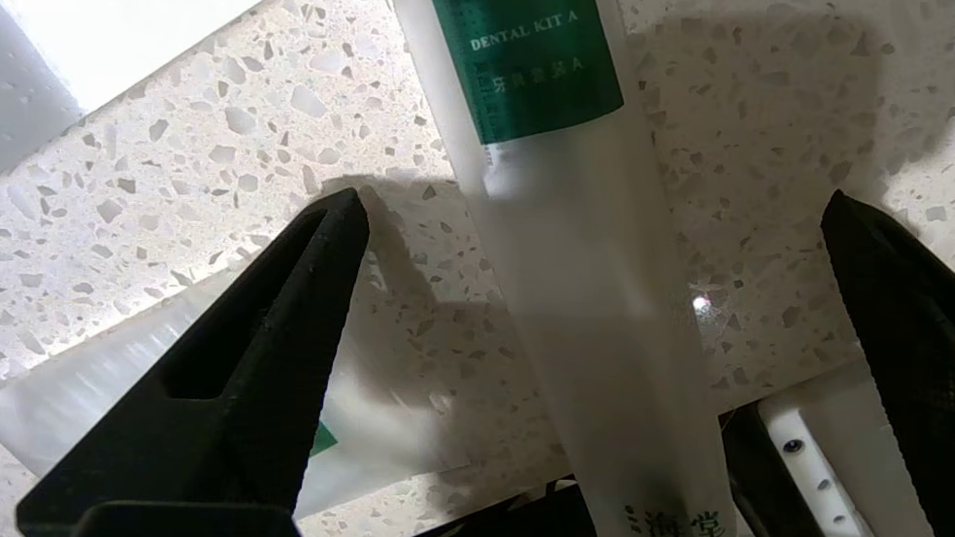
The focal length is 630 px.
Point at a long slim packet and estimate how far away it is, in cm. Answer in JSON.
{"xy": [554, 210], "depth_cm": 12.1}
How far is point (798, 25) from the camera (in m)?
0.11
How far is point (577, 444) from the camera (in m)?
0.15
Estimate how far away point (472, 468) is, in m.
0.16
